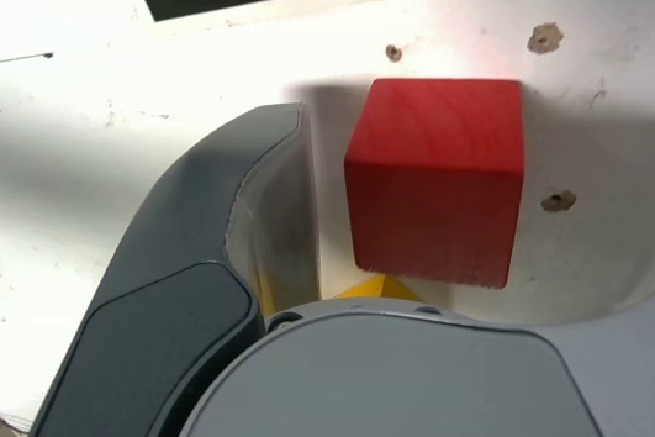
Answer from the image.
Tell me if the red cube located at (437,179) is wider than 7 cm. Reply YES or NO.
NO
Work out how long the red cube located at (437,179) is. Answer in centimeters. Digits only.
5.4
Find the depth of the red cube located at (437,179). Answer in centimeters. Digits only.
10.6
